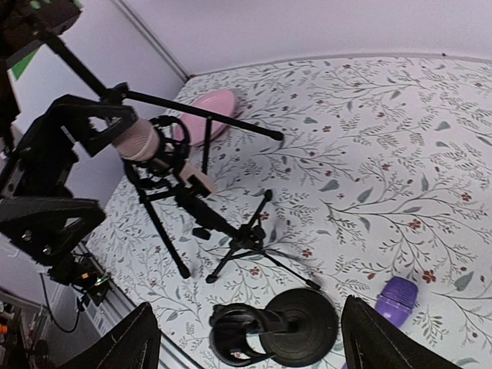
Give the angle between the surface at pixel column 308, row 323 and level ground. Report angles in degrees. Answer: approximately 7 degrees
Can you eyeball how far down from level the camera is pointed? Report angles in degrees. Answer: approximately 46 degrees
